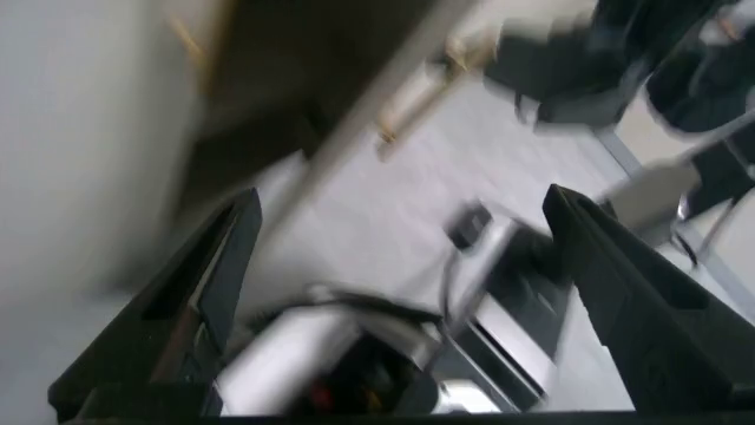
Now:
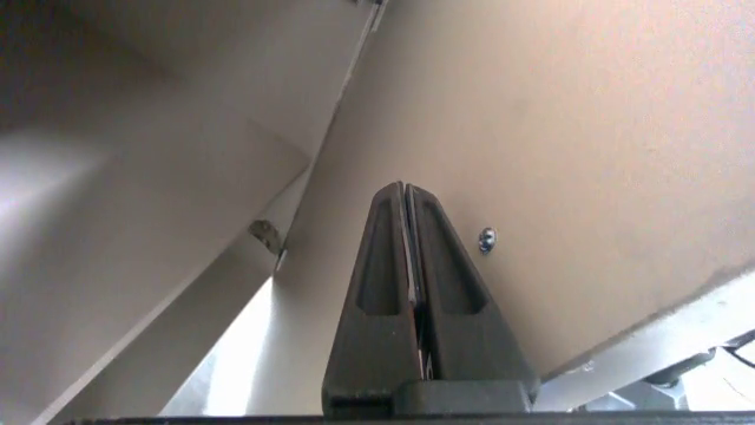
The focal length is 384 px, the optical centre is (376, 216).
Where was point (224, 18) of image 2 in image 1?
out of view
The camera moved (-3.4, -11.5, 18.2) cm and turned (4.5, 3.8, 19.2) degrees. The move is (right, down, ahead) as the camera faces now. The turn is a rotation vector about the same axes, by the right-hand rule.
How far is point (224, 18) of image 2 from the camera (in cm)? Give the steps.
Match in image 1: out of view, so can't triangulate
Estimated depth ≈ 41.7 cm
